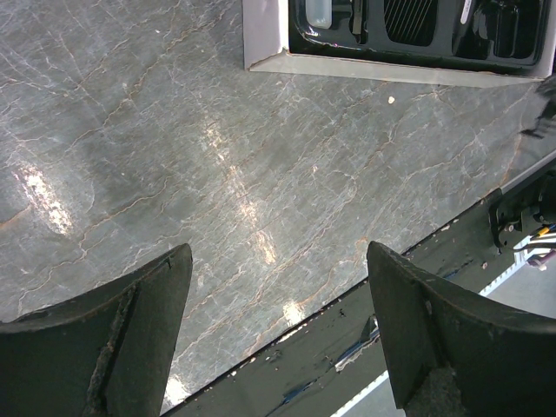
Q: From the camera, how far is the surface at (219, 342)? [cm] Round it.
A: about 27cm
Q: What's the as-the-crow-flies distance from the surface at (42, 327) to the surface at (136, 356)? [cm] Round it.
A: about 4cm
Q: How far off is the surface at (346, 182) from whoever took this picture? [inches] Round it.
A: about 12in
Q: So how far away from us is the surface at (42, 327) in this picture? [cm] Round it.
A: about 6cm
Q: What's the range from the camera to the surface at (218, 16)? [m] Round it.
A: about 0.23m
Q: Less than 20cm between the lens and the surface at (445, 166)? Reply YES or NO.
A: NO
